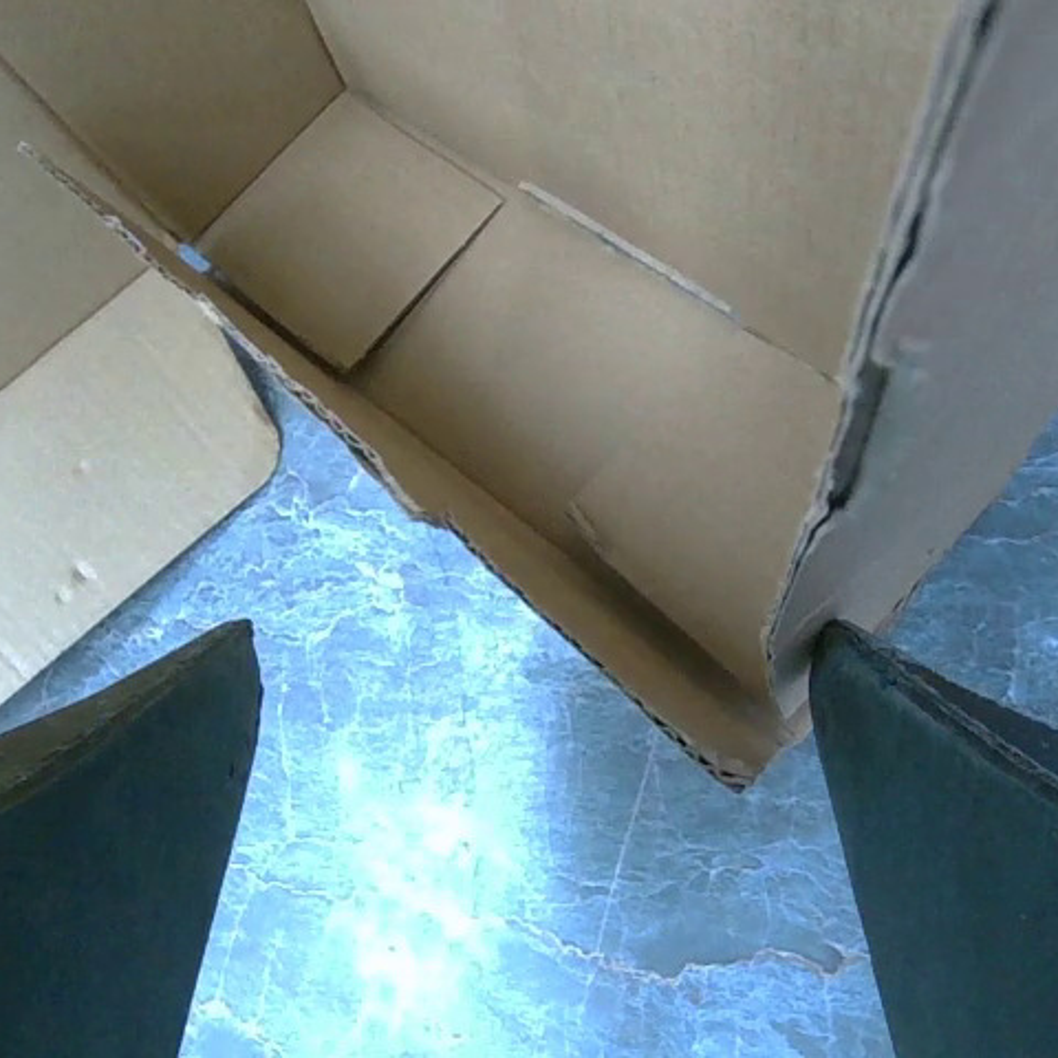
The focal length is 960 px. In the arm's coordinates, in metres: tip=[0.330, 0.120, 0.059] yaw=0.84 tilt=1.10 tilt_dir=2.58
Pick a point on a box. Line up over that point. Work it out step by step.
Box: pixel (686, 265)
Going straight down, the gripper lands at: (612, 656)
Offset right in the image ≈ 0.018 m
Offset up in the image ≈ 0.078 m
Image right, in the arm's axes = (cos(yaw), sin(yaw)) = (cos(0.84), sin(0.84)) = (0.667, 0.745)
Image up, in the arm's axes = (-sin(yaw), cos(yaw)) = (-0.745, 0.667)
Move = offset right · image right + offset up · image up = 0.018 · (0.667, 0.745) + 0.078 · (-0.745, 0.667) = (-0.046, 0.065) m
New position = tip + move = (0.330, 0.120) + (-0.046, 0.065) = (0.284, 0.185) m
Distance to move = √((-0.046)² + 0.065²) = 0.080 m
Already lined up (within 0.02 m)? 0.080 ≥ 0.02, so no
